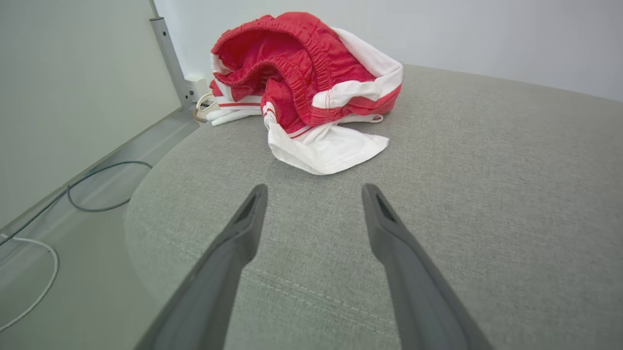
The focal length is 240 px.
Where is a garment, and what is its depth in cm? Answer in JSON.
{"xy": [302, 74], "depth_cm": 23.2}
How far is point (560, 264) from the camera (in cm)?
15.0
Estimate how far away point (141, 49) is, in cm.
70.2
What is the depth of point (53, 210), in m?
0.617
